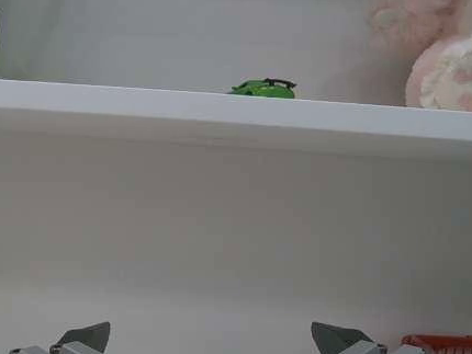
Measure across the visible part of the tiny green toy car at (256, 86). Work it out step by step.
Actual span ≈ 4.7 cm
Opposite edges: (235, 85), (293, 89)
Span in the image = √((293 − 235)² + (89 − 85)²) = 58 px
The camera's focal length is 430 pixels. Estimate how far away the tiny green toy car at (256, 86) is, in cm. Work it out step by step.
Distance = focal length × actual span / span in the image = 430 × 4.7 / 58 = 34.8 cm
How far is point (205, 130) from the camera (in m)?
0.339
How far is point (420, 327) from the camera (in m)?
0.538
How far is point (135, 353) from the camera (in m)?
0.552
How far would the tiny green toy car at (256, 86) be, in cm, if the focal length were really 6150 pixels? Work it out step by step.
Distance = focal length × actual span / span in the image = 6150 × 4.7 / 58 = 498.4 cm
